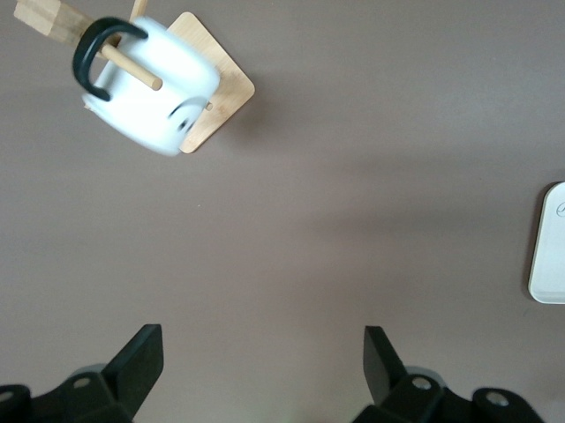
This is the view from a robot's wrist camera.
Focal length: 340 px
**To point the jaws dead-on at the cup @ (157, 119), how much should they move horizontally and vertically in the gripper frame?
(A) 0.095 m to the left, 0.130 m down
(B) 0.095 m to the right, 0.130 m up
(C) 0.095 m to the right, 0.130 m down
(D) 0.095 m to the left, 0.130 m up**
(D) 0.095 m to the left, 0.130 m up

**How far forward of the tool tip is the cup, along the tool axis?
(A) 0.084 m
(B) 0.128 m
(C) 0.195 m
(D) 0.055 m**
(B) 0.128 m

